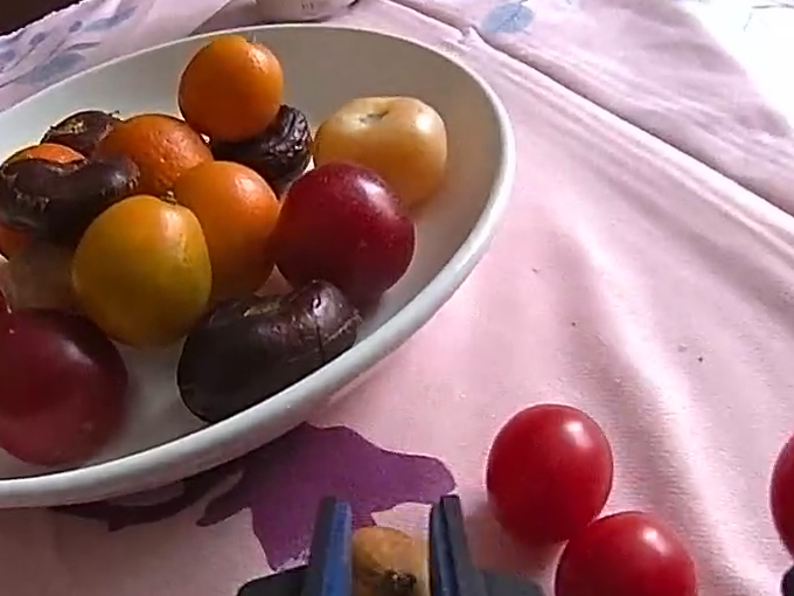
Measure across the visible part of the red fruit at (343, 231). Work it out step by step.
True size: about 3.7 cm
Edges: (280, 211), (412, 253)
Size in the image = sqrt((412 - 280)^2 + (253 - 211)^2) = 139 px
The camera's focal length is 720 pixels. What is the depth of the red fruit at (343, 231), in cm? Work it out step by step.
Distance = focal length * true size / size in the image = 720 * 3.7 / 139 = 19.2 cm
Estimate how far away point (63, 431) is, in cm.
16.2
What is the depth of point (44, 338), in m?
0.161
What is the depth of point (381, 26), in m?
0.377
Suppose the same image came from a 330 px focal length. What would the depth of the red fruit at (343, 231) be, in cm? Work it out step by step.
Distance = focal length * true size / size in the image = 330 * 3.7 / 139 = 8.8 cm
